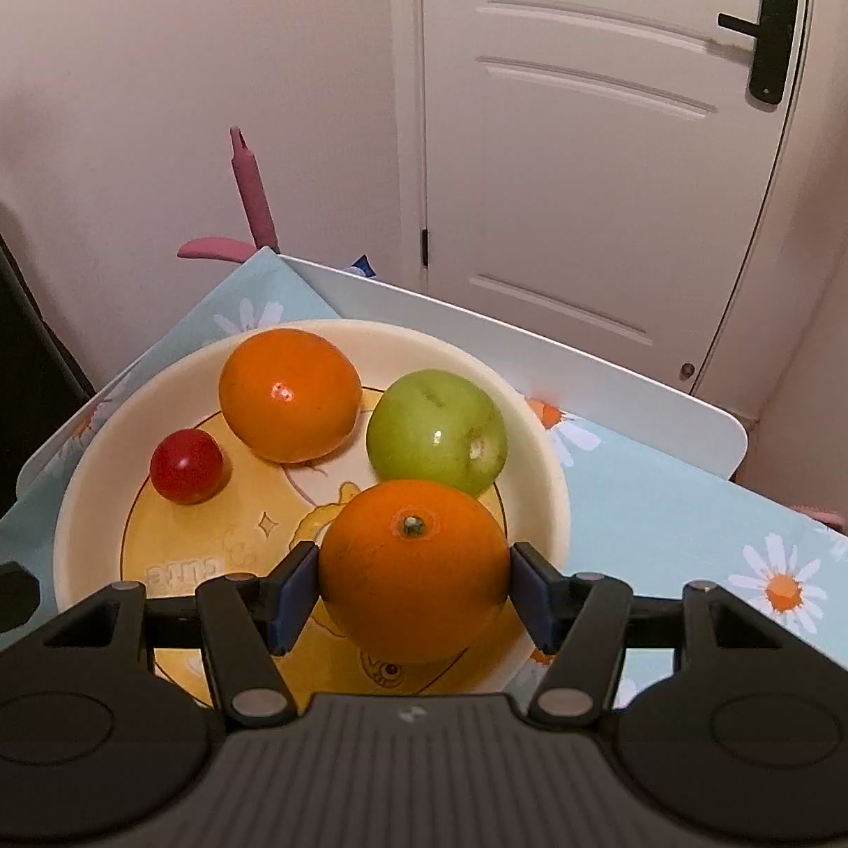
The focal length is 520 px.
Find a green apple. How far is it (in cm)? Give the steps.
Pixel: (436, 426)
Opposite edges: (370, 418), (506, 441)
Span in pixels = sqrt((506 - 370)**2 + (441 - 418)**2) = 138 px
Actual span ~ 5.2 cm
Depth = focal length * actual span / span in pixels = 520 * 5.2 / 138 = 19.6 cm
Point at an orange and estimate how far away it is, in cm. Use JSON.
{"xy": [412, 561], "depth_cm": 11.8}
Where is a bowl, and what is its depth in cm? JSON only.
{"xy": [114, 530], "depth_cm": 19.6}
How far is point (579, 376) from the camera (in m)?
0.230
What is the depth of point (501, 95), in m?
0.906
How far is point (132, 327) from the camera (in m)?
0.714
